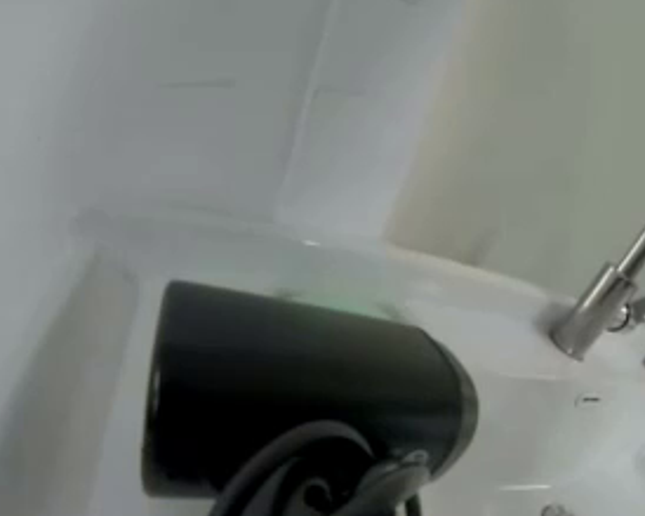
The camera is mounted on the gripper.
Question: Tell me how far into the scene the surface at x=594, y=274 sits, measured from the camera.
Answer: 590 mm from the camera.

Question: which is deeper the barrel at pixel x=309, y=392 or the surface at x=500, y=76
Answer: Farther: the surface at x=500, y=76

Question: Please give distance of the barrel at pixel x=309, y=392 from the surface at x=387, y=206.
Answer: Looks like 244 mm.

